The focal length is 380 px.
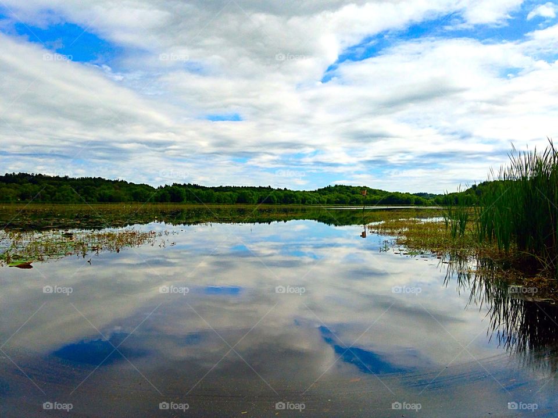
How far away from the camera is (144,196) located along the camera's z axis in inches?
3142

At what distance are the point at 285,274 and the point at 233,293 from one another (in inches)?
92.7

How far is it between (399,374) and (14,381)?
4.59 metres

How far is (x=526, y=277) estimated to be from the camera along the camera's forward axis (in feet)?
33.0

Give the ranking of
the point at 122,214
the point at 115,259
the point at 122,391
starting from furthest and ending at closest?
the point at 122,214 > the point at 115,259 > the point at 122,391

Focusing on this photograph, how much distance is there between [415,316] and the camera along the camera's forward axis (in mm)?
7043

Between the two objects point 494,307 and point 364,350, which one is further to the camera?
point 494,307

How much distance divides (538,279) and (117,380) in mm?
9633

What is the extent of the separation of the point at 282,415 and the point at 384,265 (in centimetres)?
897

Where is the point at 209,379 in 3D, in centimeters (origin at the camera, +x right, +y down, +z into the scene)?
(-82, 202, 446)

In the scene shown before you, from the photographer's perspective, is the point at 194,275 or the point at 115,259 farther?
the point at 115,259

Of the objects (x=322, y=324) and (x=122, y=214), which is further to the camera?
(x=122, y=214)

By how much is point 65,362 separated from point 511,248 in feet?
43.5

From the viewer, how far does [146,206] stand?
210 feet

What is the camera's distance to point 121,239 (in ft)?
55.5

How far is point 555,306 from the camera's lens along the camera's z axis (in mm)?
7547

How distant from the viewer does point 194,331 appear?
6086 millimetres

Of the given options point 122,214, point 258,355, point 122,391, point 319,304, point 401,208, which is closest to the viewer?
point 122,391

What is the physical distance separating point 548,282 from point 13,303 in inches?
464

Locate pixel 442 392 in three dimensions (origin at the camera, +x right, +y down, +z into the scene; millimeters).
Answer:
(1855, 2076, 4258)

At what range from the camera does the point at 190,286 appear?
8984 mm

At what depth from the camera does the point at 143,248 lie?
14914 mm

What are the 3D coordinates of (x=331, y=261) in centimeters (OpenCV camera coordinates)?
(175, 176, 1265)
